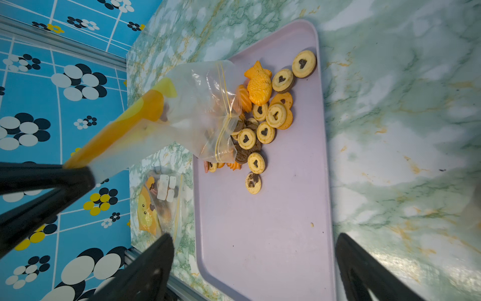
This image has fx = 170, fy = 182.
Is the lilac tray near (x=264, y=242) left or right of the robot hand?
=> right
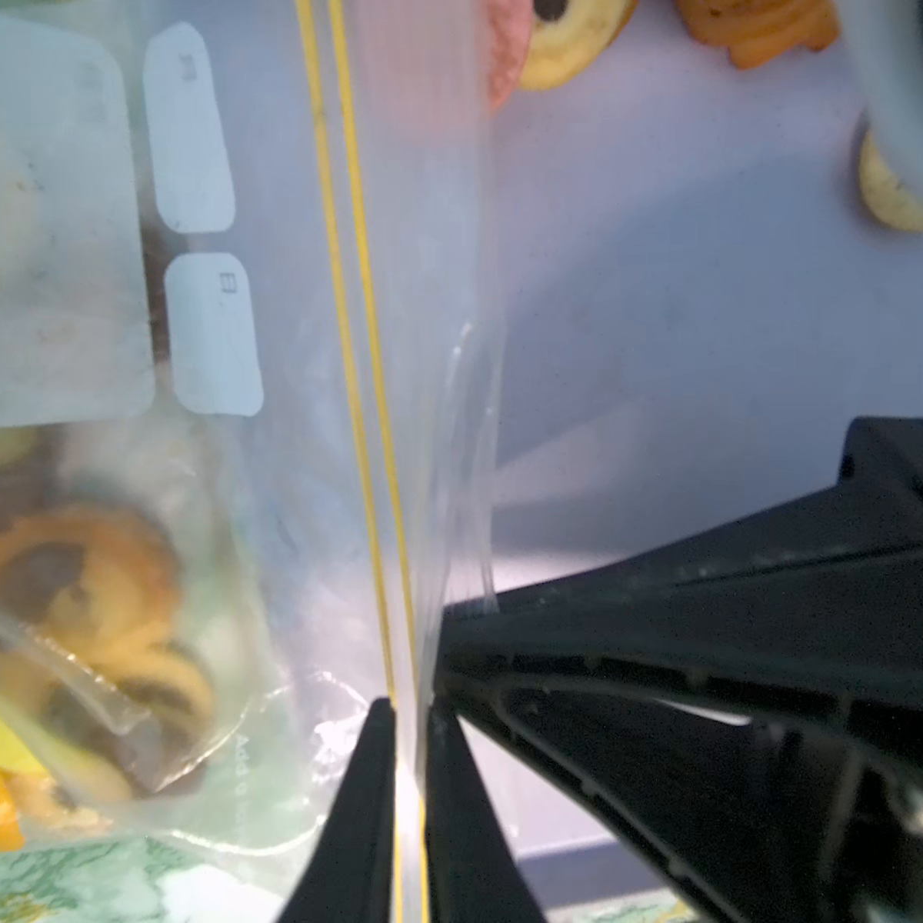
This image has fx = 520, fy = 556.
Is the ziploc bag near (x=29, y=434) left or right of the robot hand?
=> left
